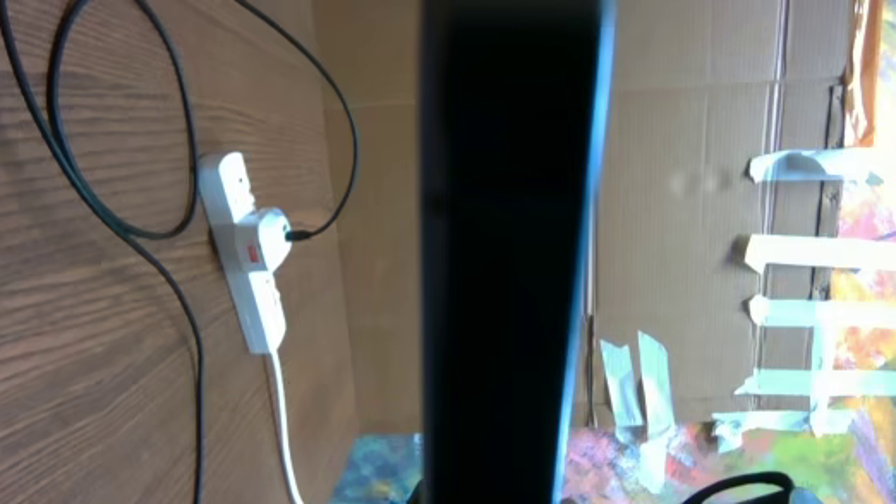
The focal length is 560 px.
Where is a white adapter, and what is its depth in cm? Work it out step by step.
Position in the image: (249, 230)
Edge pixels: (220, 260), (286, 240)
Apparent size = √((286 − 220)² + (260 − 240)²) = 69 px
Real size ≈ 6.3 cm
Depth = focal length × real size / apparent size = 560 × 6.3 / 69 = 51.1 cm
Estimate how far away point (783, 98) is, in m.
0.91
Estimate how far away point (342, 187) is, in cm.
95.5
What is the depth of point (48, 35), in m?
0.33
